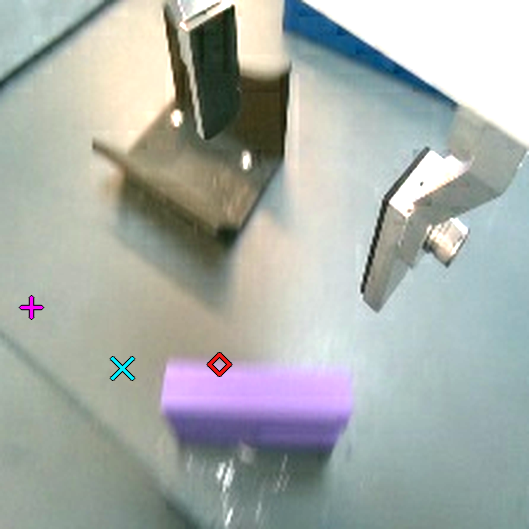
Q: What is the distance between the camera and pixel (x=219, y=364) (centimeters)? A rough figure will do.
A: approximately 26 centimetres
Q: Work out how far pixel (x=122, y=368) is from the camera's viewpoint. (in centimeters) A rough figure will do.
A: approximately 26 centimetres
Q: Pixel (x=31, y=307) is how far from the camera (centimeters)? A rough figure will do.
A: approximately 27 centimetres
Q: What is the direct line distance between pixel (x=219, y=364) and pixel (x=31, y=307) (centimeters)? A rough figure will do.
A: approximately 14 centimetres
